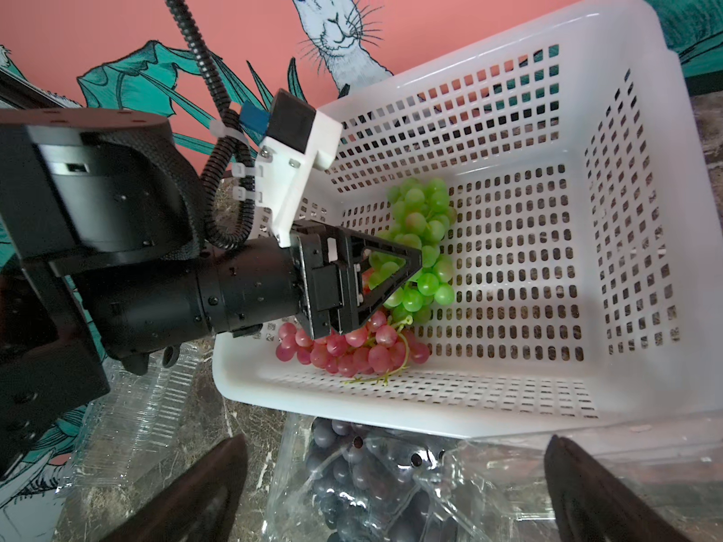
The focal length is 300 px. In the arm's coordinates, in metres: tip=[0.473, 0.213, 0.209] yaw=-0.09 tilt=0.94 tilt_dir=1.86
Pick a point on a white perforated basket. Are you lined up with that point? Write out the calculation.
White perforated basket: at (479, 404)
Going straight down, the gripper lands at: (465, 436)
Gap right in the picture ≈ 0.006 m
Gap up in the picture ≈ 0.016 m
Picture right, in the arm's axes = (cos(yaw), sin(yaw)) = (cos(-0.09), sin(-0.09)) = (0.996, -0.090)
Picture up, in the arm's axes = (-sin(yaw), cos(yaw)) = (0.090, 0.996)
Move = gap right * picture right + gap up * picture up = 0.006 * (0.996, -0.090) + 0.016 * (0.090, 0.996) = (0.007, 0.015) m
New position = tip + move = (0.473, 0.213) + (0.007, 0.015) = (0.480, 0.228) m
Distance to move = sqrt(0.007^2 + 0.015^2) = 0.017 m
Lined up (within 0.02 m)? 0.017 < 0.02, so yes
